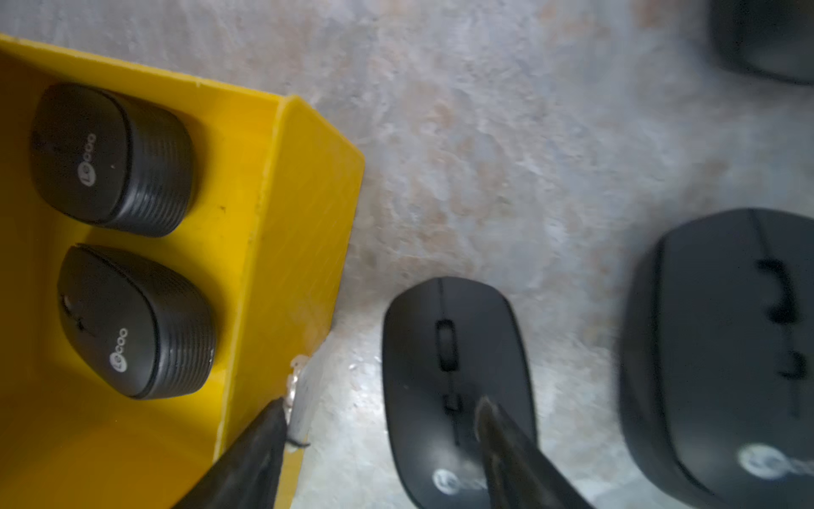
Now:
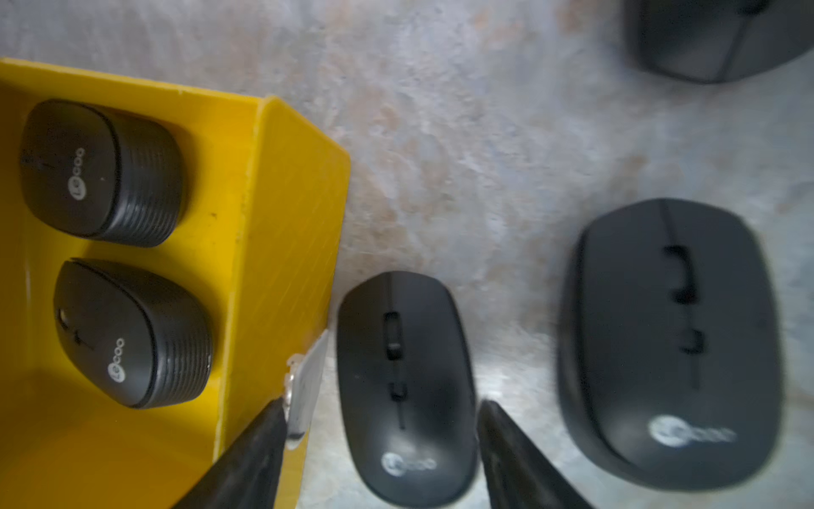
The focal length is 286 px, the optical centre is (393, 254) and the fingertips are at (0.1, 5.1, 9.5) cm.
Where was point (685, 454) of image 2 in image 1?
[779, 487]
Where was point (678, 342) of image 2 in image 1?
[775, 366]
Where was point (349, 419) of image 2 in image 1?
[396, 430]
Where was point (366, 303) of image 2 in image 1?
[417, 309]
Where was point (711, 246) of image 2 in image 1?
[811, 261]
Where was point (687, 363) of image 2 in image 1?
[785, 389]
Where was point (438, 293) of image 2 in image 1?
[495, 301]
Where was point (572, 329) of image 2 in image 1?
[647, 345]
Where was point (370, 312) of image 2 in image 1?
[421, 319]
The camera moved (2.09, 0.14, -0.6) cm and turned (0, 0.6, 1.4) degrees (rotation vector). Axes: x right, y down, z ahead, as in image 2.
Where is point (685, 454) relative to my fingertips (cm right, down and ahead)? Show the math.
Match in image 1: (779, 487)
Lens distortion: small
With the camera's turn undone = (779, 487) rotated by (0, -0.6, -1.4) degrees = (776, 474)
Disparity in x = 776 - 685 = 91 px
Pixels from centre = 776 - 393 = 383 px
Depth = (focal length × move right - pixels from centre × move ahead) / disparity = (286 × 2.09 - 383 × (-0.6)) / 91 = (597.74 - (-229.8)) / 91 = 827.54 / 91 = 9.1 cm
Right of the camera ≈ 9.3 cm
Down from the camera ≈ 5.9 cm
From the fingertips = (right, down, depth) - fingertips = (9.3, 5.9, 9.1) - (0.1, 5.1, 9.5) = (9.2, 0.8, -0.4) cm
Between the fingers? no
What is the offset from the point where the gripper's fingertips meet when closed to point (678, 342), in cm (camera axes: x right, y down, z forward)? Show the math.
Match in image 1: (775, 366)
Lens distortion: small
With the camera's turn undone = (775, 366) rotated by (0, -0.6, -1.4) degrees = (769, 355)
Disparity in x = 769 - 678 = 91 px
Pixels from centre = 769 - 393 = 376 px
Depth = (focal length × move right - pixels from centre × move ahead) / disparity = (286 × 2.09 - 376 × (-0.6)) / 91 = (597.74 - (-225.6)) / 91 = 823.34 / 91 = 9.0 cm
Right of the camera ≈ 9.0 cm
Down from the camera ≈ 2.6 cm
From the fingertips = (right, down, depth) - fingertips = (9.0, 2.6, 9.0) - (0.1, 5.1, 9.5) = (8.9, -2.5, -0.5) cm
Between the fingers? no
